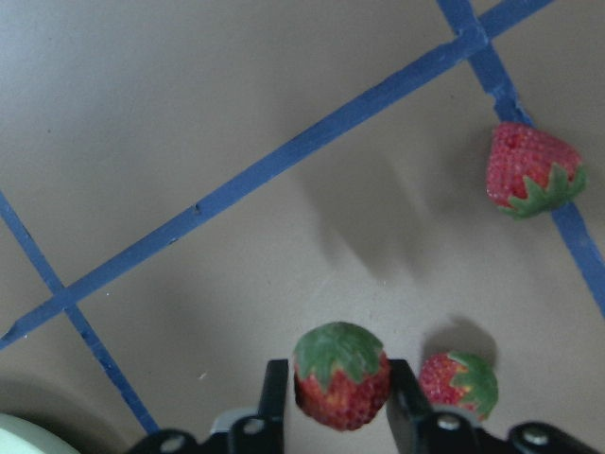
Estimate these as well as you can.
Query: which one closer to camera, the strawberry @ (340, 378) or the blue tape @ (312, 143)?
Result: the strawberry
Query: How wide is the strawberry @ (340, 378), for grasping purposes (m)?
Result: 0.031 m
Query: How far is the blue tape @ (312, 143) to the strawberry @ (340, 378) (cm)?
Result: 9.9 cm
